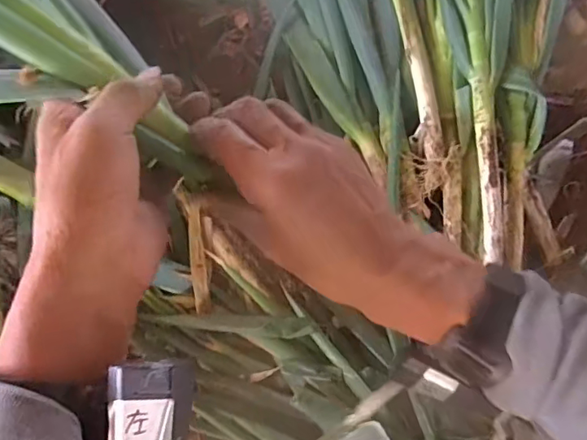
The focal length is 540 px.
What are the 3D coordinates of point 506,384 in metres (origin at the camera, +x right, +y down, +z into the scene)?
(0.111, 0.086, 0.272)

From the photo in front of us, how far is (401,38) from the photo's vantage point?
84.8 centimetres

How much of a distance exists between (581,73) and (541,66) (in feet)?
0.552

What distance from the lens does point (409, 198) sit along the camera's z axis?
2.700 ft

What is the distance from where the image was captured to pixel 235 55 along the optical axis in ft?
3.304

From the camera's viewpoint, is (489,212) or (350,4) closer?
(489,212)

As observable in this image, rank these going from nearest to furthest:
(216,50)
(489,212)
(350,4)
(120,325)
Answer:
1. (120,325)
2. (489,212)
3. (350,4)
4. (216,50)

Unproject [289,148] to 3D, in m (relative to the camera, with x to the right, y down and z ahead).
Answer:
(-0.002, -0.038, 0.293)

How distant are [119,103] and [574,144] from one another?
0.888 m

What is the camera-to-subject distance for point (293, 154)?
289 mm

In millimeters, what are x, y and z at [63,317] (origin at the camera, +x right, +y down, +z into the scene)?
(-106, 45, 250)

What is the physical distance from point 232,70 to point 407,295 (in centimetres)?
80.5

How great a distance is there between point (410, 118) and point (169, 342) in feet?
1.675

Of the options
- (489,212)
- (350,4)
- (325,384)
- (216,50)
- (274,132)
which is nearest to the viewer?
(274,132)

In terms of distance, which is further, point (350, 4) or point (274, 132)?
point (350, 4)

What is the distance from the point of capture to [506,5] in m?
0.807

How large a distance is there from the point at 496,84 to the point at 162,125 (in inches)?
24.32

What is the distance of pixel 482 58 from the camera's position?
798 millimetres

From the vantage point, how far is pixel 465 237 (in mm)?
806

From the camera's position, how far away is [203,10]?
103.3 centimetres

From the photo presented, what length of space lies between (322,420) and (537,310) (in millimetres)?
446

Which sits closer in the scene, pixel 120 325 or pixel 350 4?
pixel 120 325

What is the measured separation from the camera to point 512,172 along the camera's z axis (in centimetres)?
81.2
